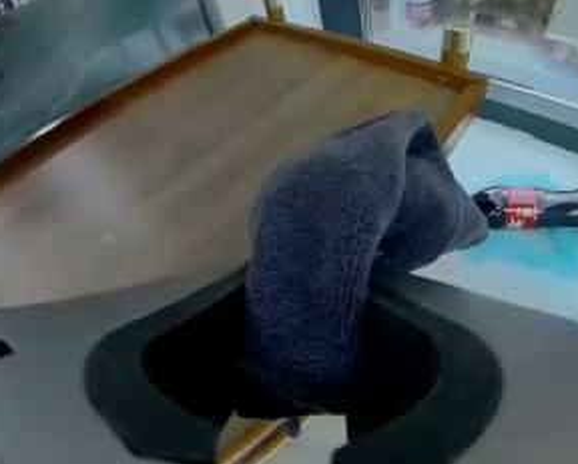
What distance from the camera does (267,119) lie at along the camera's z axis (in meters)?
0.217

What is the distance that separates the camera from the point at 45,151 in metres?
0.254

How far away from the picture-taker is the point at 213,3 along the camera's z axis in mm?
397

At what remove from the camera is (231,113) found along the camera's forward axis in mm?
231

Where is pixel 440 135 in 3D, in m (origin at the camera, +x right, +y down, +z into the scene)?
(0.087, -0.050, 0.156)

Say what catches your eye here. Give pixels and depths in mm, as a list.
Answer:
- bottle [538, 207]: 344 mm
- cloth [338, 215]: 86 mm

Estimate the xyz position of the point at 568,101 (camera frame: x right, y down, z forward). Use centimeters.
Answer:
(55.1, -20.3, 42.0)

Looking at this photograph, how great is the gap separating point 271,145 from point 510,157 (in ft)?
1.541

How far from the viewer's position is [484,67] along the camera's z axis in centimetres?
53.4

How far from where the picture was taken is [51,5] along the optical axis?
0.848ft

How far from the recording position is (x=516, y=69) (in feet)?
1.635

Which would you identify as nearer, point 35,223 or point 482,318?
point 482,318

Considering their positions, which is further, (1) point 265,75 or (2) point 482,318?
(1) point 265,75

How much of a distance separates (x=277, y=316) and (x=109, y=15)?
0.456 metres

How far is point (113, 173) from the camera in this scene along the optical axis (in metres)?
0.222

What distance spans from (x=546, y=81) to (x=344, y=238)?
711mm

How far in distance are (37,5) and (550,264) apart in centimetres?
75.4
